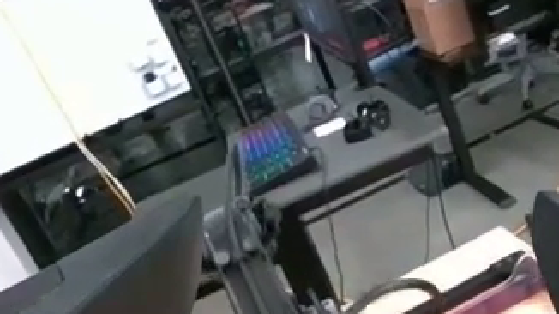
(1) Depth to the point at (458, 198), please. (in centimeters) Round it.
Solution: 277 cm or so.
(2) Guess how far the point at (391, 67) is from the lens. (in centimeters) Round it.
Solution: 267 cm, roughly.
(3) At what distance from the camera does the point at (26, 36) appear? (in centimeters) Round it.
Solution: Looks like 336 cm.
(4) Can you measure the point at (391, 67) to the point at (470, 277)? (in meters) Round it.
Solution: 1.93 m
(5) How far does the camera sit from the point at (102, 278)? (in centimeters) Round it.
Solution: 7 cm or so.
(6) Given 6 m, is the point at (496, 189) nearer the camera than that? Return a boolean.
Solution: true
